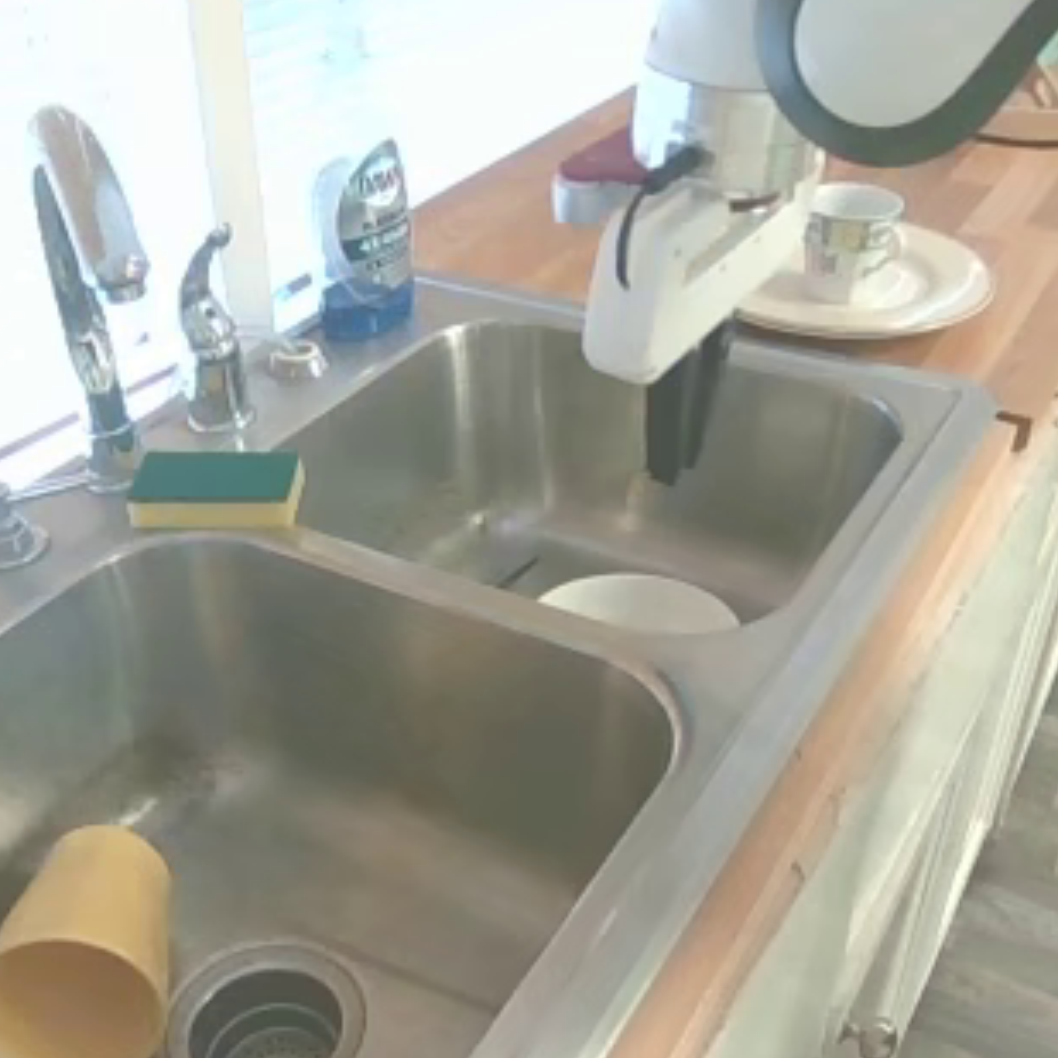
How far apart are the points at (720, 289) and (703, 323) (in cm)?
2.1
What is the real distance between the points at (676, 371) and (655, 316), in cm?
8.6
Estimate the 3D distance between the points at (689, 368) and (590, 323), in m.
0.086
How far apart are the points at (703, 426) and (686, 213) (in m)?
0.165
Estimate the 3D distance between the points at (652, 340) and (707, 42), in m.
0.132
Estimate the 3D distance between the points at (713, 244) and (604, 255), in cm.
6.8
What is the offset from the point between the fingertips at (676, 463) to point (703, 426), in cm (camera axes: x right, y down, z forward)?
1.4, -2.1, -0.7
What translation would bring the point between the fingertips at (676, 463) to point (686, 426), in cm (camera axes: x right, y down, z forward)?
-0.1, -1.7, -4.2
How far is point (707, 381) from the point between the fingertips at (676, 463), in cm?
5.0
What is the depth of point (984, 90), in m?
0.484
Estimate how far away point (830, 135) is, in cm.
51.7
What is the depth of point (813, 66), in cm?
49.8
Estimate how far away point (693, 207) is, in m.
0.623
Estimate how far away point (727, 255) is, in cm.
66.8
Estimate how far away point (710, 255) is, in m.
0.651
